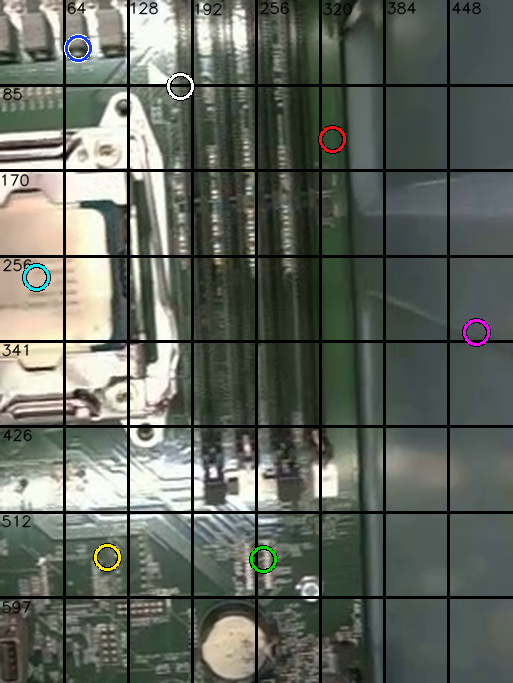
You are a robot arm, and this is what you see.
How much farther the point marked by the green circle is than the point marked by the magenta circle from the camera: 9 centimetres.
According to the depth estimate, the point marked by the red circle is 20 centimetres from the camera.
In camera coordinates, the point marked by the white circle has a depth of 20 centimetres.
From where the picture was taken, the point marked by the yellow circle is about 22 centimetres away.
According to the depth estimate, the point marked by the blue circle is 19 centimetres from the camera.
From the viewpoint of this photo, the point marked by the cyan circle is 19 centimetres away.
